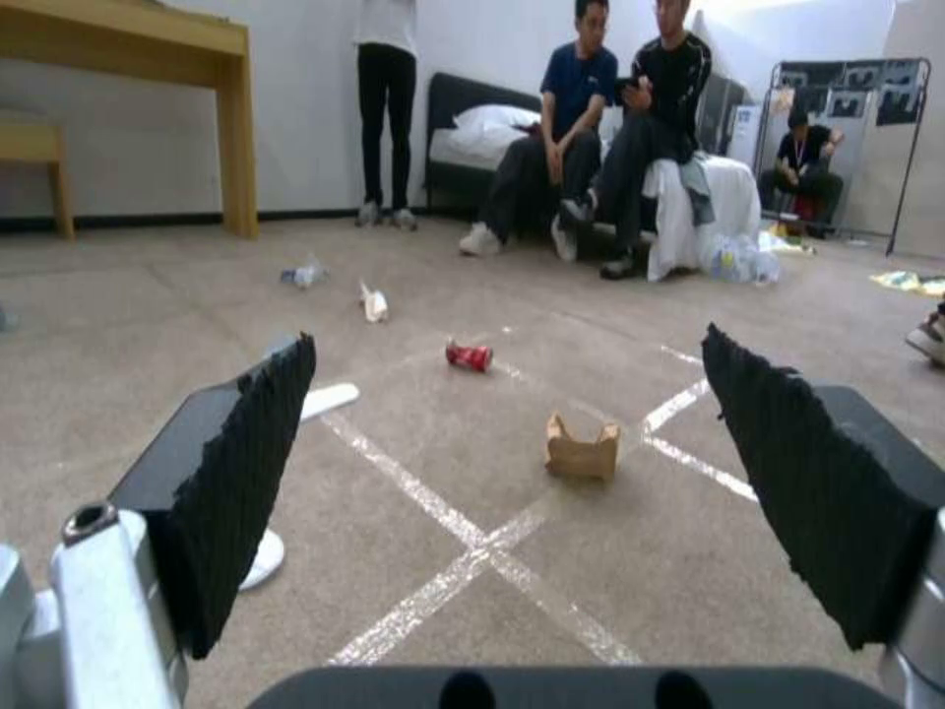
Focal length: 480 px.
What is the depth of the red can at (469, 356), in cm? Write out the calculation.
True span ≈ 13.8 cm
Edges: (444, 352), (491, 361)
Span in the image = sqrt((491 - 444)^2 + (361 - 352)^2) = 48 px
Distance from the camera = focal length * true span / span in the image = 480 * 13.8 / 48 = 138.0 cm
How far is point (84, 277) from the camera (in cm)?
174.2
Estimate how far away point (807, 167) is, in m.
5.333
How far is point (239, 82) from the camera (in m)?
2.408
